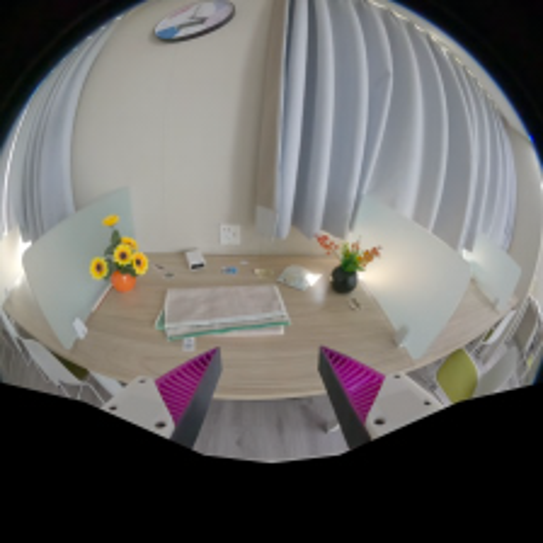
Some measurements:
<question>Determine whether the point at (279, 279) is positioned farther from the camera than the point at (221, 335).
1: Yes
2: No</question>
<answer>1</answer>
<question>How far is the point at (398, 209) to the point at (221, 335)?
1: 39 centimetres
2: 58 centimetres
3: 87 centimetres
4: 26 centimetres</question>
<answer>3</answer>
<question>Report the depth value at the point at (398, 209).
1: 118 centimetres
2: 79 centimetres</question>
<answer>2</answer>
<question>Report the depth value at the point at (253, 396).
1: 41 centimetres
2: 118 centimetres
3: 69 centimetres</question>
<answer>1</answer>
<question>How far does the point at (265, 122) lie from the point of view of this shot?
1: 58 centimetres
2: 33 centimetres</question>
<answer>1</answer>
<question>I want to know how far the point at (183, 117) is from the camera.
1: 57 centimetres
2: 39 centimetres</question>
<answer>1</answer>
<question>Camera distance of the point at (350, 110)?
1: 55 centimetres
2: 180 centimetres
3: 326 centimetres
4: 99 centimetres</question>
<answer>1</answer>
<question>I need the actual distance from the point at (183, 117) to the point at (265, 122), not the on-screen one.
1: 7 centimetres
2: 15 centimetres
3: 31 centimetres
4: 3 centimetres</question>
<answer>3</answer>
